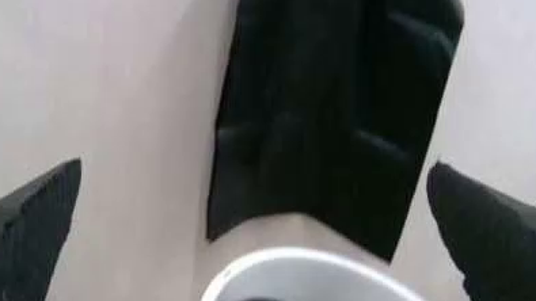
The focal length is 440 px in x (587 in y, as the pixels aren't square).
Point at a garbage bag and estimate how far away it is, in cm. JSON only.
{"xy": [348, 23], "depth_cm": 52.5}
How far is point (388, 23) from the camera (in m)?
0.513
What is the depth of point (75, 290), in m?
0.605
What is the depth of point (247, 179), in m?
0.548
